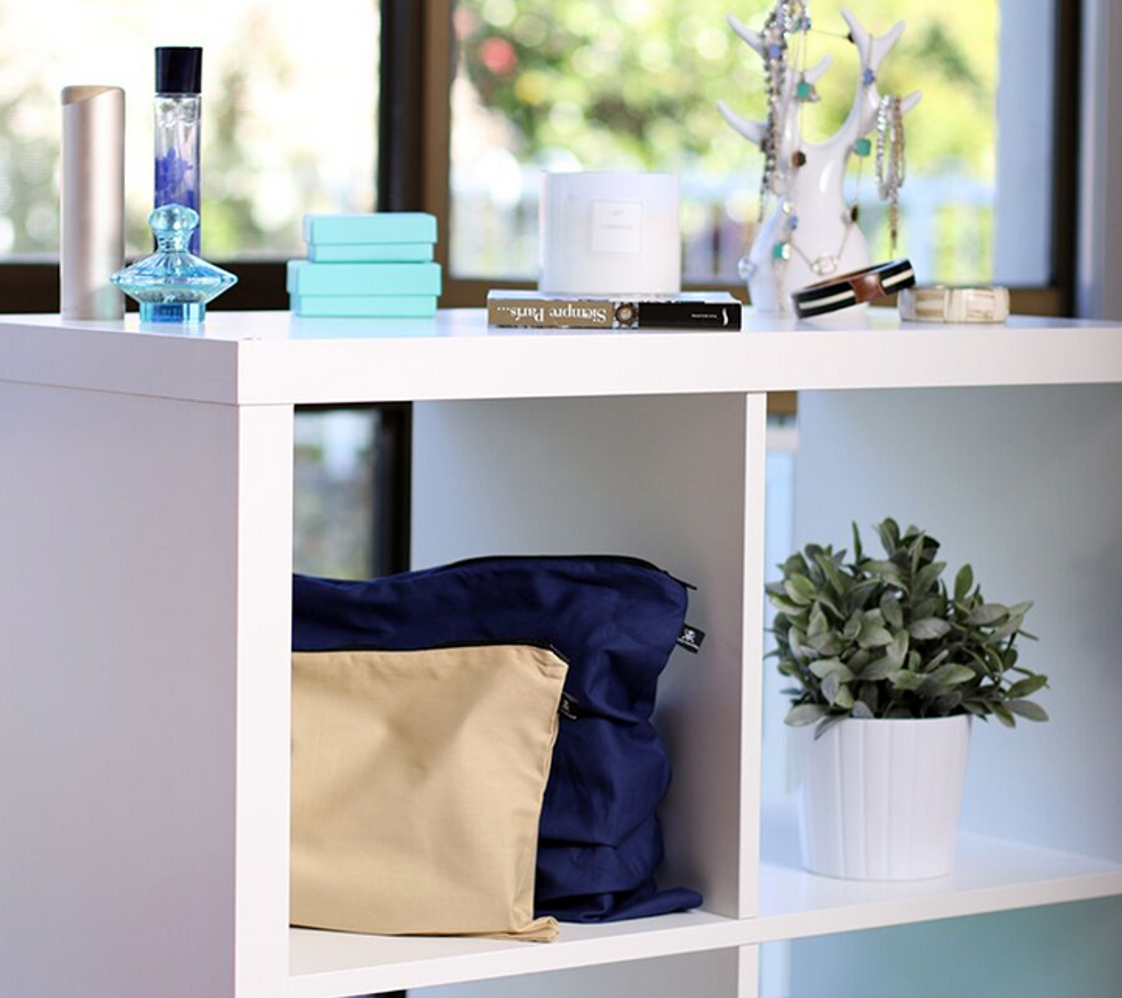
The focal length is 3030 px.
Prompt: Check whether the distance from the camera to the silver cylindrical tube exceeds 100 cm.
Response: Yes.

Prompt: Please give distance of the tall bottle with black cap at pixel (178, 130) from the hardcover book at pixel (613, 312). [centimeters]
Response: About 31 cm.

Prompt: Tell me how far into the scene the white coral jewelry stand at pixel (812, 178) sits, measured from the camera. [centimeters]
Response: About 230 cm.

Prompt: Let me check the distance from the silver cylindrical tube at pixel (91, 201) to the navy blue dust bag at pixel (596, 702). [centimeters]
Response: About 47 cm.

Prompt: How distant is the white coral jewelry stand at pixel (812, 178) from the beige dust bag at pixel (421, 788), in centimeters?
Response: About 62 cm.

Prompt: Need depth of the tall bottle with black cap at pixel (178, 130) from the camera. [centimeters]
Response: About 201 cm.

